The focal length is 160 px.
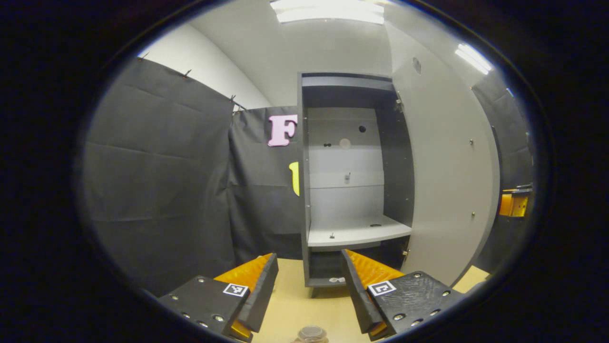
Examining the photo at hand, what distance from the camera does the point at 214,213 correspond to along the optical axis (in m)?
1.062

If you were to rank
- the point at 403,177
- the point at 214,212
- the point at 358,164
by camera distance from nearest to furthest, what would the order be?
the point at 403,177 < the point at 358,164 < the point at 214,212

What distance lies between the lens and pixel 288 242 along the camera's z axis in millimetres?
1067

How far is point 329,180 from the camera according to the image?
0.740 metres

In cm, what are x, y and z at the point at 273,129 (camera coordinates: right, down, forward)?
(-27.9, -46.5, 133.5)

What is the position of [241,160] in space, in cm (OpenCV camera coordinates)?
(-52.9, -12.5, 122.9)

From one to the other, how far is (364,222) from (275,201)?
69.4 centimetres

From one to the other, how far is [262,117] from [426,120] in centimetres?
136.4

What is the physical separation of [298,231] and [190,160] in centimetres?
102.8

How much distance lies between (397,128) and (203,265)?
1596mm

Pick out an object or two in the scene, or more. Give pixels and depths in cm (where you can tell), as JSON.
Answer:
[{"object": "light shelf", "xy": [357, 234], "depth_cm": 50.1}, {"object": "pale wooden table", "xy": [304, 305]}, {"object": "cabinet door", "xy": [447, 181]}, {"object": "bottle", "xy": [311, 334]}]

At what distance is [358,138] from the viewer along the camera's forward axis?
73.3 centimetres

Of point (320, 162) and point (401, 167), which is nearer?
point (401, 167)

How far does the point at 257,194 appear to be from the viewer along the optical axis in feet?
3.750

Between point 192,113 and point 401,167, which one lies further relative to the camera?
point 192,113

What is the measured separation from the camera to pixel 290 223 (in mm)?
1084

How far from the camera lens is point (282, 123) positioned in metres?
1.334

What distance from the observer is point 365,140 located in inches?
28.72
